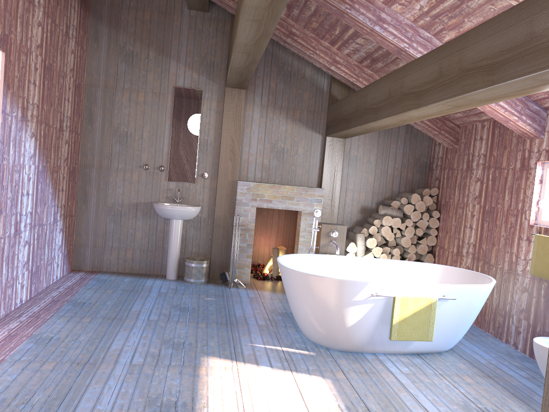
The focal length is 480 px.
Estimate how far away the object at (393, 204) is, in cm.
633.2
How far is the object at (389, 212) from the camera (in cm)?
613.0
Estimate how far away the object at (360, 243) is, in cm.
603.0
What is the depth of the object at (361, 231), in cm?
623.9
